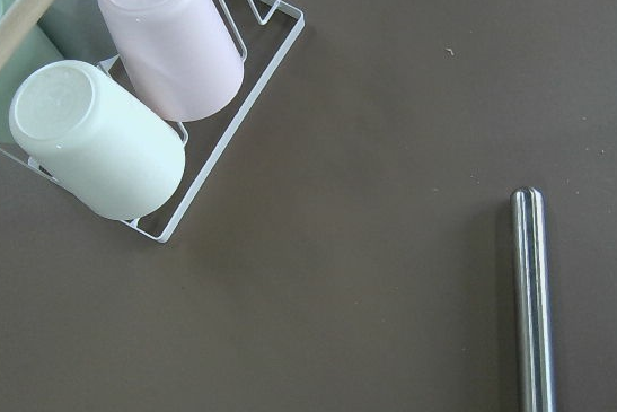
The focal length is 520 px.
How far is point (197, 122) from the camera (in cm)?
44.1
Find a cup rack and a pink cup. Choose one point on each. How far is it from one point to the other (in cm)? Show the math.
Cup rack: pixel (266, 9), depth ≈ 46.5 cm
Pink cup: pixel (172, 37), depth ≈ 29.5 cm
Gap in the image plane ≈ 8.9 cm
Depth gap = 46.5 − 29.5 = 17.0 cm
Total distance = √(gap in the image plane² + depth gap²) = √(8.9² + 17.0²) = 19.2 cm
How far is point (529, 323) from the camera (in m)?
0.377
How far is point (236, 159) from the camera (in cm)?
43.4
